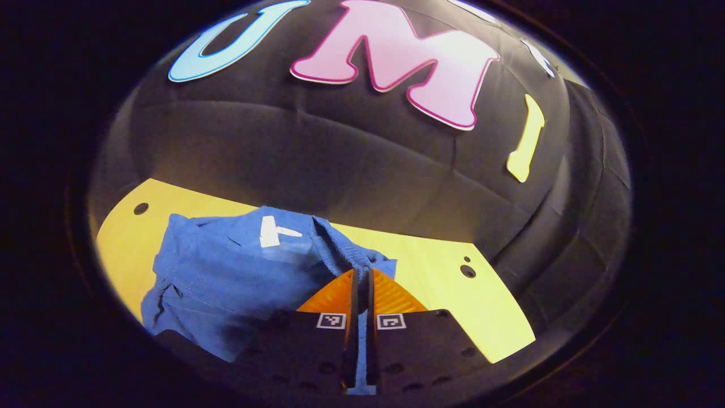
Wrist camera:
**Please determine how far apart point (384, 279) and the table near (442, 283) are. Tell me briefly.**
Estimated: 29 cm.

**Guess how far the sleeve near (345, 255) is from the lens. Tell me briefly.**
About 16 cm.

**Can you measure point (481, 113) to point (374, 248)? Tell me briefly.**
Around 38 cm.

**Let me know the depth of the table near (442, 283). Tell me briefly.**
33 cm from the camera.

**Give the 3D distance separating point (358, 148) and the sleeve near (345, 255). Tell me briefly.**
20 cm or so.

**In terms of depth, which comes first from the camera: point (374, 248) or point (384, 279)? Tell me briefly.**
Point (384, 279), it seems.

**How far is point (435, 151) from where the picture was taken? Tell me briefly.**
About 29 cm.

